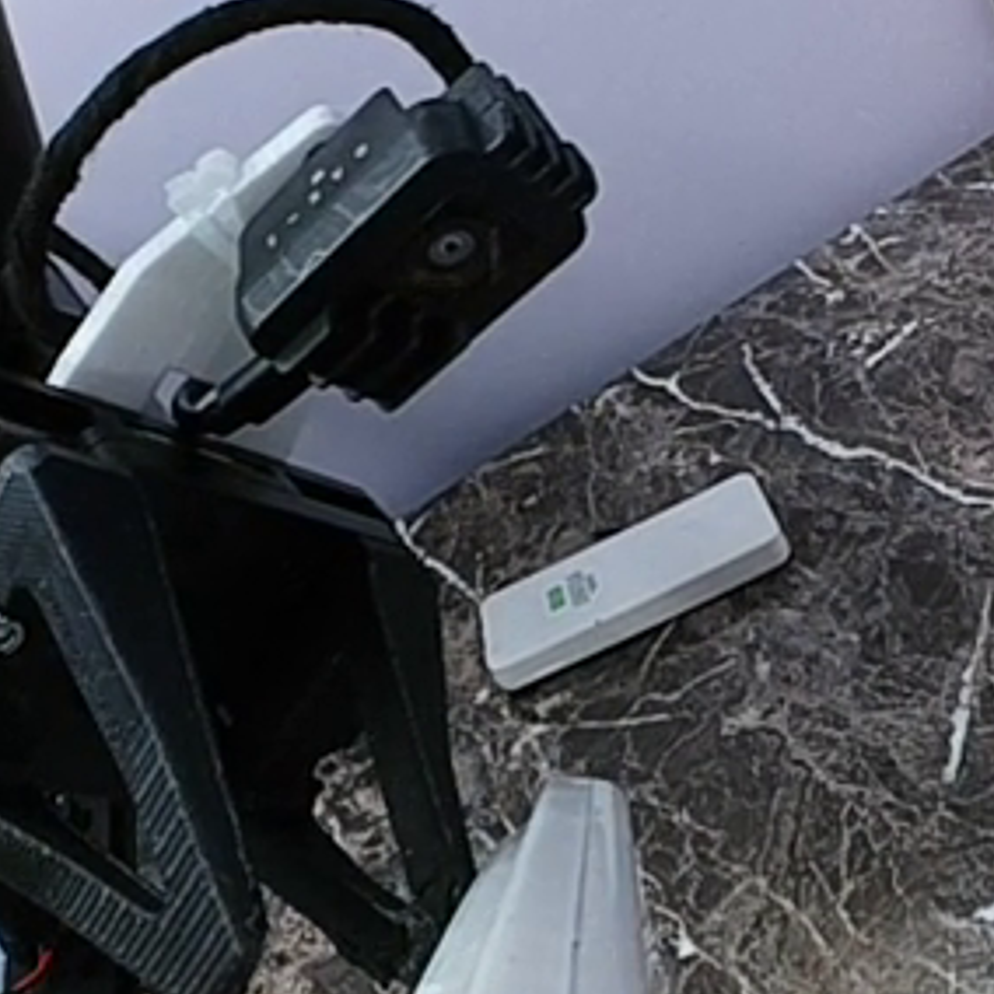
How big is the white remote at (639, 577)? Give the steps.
Physical span ≈ 13.5 cm
Edges: (486, 652), (770, 515)
Span in the image = sqrt((770 - 486)^2 + (652 - 515)^2) = 315 px
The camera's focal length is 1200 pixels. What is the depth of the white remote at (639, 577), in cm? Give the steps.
Depth = focal length * physical span / span in the image = 1200 * 13.5 / 315 = 51.4 cm
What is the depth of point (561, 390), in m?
0.720
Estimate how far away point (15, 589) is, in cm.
16.1
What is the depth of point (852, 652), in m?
0.430
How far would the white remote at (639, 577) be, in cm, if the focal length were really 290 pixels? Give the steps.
Depth = focal length * physical span / span in the image = 290 * 13.5 / 315 = 12.4 cm
